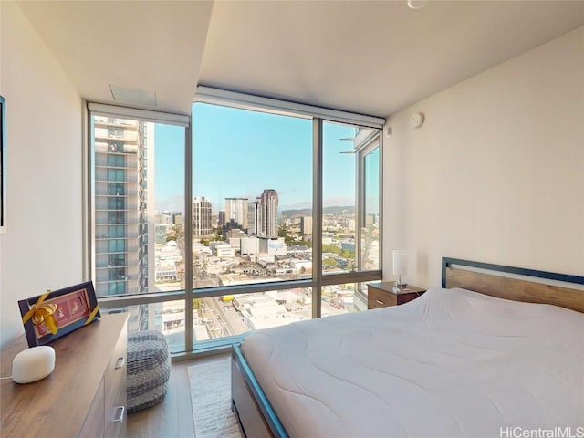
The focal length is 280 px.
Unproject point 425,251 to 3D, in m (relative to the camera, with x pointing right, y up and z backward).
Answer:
(1.50, -0.36, -3.15)

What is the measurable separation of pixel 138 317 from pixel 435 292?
2.82m

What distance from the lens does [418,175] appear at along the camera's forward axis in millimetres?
3252

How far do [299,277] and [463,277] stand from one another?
1.72 metres

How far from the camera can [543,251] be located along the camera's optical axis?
2141 mm

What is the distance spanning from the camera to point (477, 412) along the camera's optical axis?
3.64 feet

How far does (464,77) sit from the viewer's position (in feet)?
8.76

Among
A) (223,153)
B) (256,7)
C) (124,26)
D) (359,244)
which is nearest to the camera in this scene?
(124,26)

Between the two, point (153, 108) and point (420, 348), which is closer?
point (420, 348)

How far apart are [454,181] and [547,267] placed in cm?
107

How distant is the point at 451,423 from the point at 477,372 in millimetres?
481

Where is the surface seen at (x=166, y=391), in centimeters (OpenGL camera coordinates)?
(-101, -139, -226)

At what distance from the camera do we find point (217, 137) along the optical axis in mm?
3037

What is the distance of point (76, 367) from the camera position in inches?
43.1

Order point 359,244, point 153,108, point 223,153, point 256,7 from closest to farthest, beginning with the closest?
point 256,7 → point 153,108 → point 223,153 → point 359,244

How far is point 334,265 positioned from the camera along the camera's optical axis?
360cm

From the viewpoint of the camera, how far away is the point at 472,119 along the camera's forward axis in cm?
267

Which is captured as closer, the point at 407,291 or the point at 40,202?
the point at 40,202

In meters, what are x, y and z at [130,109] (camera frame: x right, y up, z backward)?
(-1.48, 1.01, -2.57)

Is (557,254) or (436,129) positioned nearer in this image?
(557,254)

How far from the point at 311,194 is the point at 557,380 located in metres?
2.61

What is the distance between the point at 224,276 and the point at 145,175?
1313 millimetres

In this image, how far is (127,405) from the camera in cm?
199
